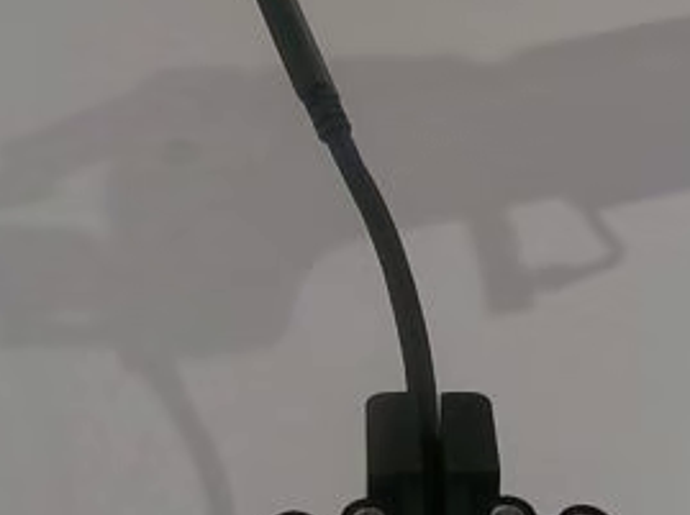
Input: I want to know how far pixel (103,362) is from the camera. [mm] Digits only.
Output: 263
Input: Depth estimate for pixel (596,242), please. [mm] Digits only.
Output: 274
Input: Depth reading at pixel (360,119)? [mm] Digits only.
Output: 304
Input: Checking: how far is pixel (227,180) from my camera right now? [mm] Digits only.
Output: 294
Input: So how far away from us is pixel (255,465) in this picture? [mm] Digits only.
Output: 246
